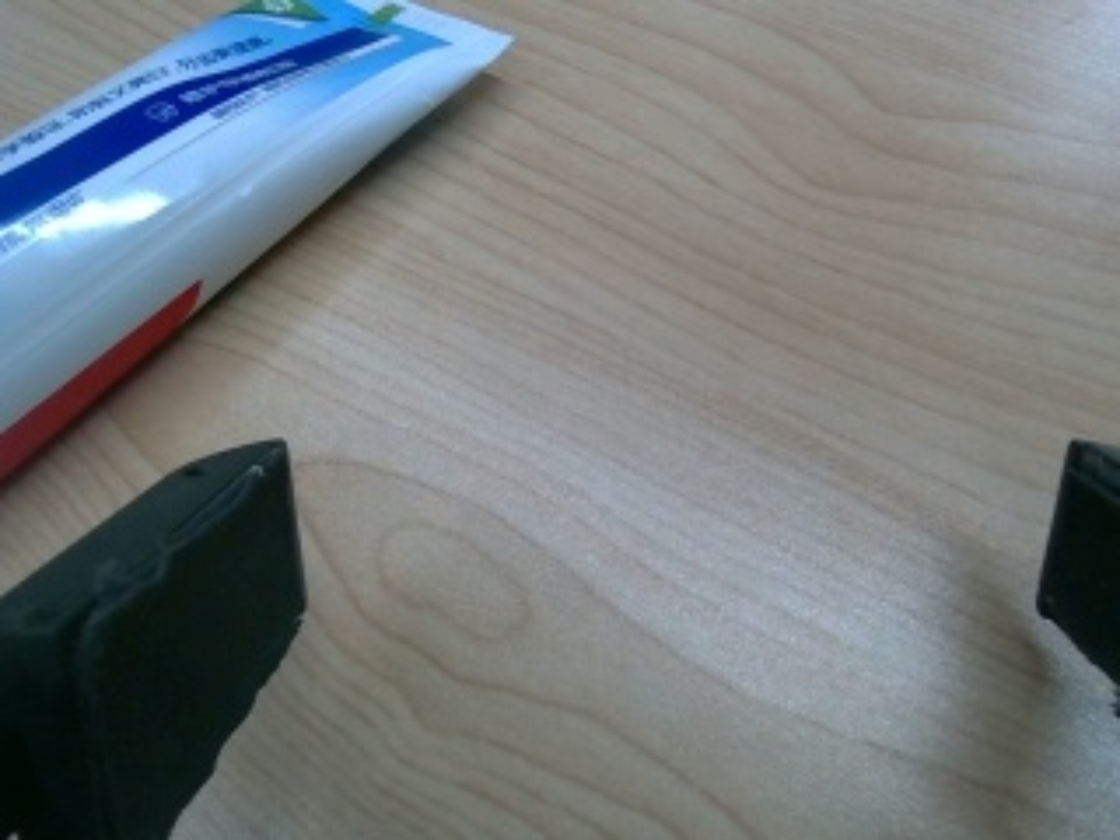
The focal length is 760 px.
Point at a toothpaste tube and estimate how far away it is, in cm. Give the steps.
Location: (54, 253)
Endpoints: (28, 131), (187, 317)
Size in pixels = √((187 - 28)² + (317 - 131)²) = 245 px
True size ≈ 3.7 cm
Depth = focal length · true size / size in pixels = 760 · 3.7 / 245 = 11.5 cm
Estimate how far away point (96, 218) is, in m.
0.12
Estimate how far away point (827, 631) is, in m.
0.10
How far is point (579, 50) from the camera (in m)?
0.16
